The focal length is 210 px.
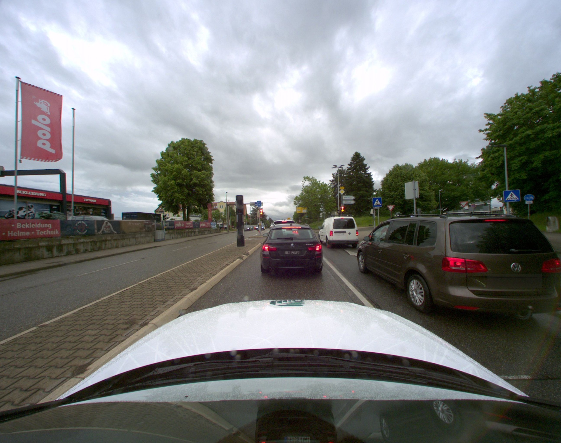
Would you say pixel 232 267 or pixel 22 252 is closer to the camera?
pixel 232 267

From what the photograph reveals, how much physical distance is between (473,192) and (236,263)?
267 ft

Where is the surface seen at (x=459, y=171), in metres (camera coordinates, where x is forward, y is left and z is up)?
(60.26, -50.19, 13.88)

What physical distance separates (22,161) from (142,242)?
9.09m

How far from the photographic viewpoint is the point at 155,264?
27.7ft

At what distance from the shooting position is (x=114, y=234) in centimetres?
1603

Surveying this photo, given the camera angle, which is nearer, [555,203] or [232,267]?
[232,267]

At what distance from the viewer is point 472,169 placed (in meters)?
59.0

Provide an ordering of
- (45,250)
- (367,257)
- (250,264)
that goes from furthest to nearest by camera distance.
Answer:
(45,250) > (250,264) > (367,257)

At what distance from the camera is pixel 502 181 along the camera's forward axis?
76.5ft

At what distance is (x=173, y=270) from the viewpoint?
20.8 feet

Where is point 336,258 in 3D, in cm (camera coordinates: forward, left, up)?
(849, -212, -153)

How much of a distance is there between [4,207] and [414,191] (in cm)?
5501

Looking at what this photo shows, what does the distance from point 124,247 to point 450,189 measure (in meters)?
89.0

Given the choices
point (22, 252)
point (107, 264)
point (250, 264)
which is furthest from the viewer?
point (22, 252)

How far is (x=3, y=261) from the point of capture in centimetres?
923

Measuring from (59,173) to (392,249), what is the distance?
131 ft

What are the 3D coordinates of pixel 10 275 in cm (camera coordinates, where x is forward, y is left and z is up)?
(775, 1011, -203)

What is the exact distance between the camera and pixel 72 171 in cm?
1335

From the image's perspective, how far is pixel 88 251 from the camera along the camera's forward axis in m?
13.3

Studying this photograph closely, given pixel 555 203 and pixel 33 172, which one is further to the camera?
pixel 33 172

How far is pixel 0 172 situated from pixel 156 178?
1771cm

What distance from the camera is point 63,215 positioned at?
25183 mm
